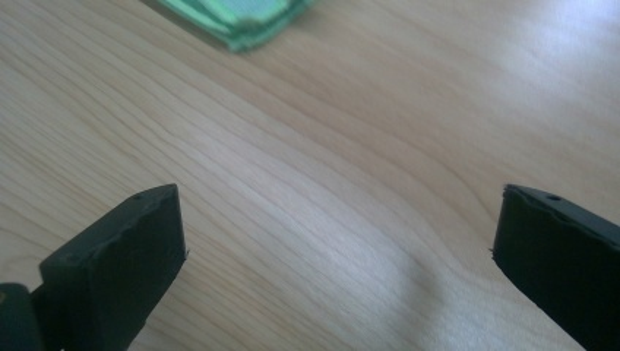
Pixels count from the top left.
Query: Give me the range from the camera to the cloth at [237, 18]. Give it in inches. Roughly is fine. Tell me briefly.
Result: The range from the camera to the cloth at [237, 18] is 7 in.
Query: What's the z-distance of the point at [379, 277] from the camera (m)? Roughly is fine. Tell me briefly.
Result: The distance between the lens and the point at [379, 277] is 0.12 m.
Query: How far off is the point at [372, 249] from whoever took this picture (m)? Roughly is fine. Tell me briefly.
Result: In this image, the depth of the point at [372, 249] is roughly 0.12 m.
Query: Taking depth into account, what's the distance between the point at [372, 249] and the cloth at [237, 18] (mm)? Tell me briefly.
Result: The real-world distance between the point at [372, 249] and the cloth at [237, 18] is approximately 136 mm.
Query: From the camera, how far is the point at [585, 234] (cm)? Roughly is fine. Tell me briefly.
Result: The camera sees the point at [585, 234] at a depth of 6 cm.
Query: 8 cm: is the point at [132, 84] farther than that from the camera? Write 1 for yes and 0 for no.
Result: 1
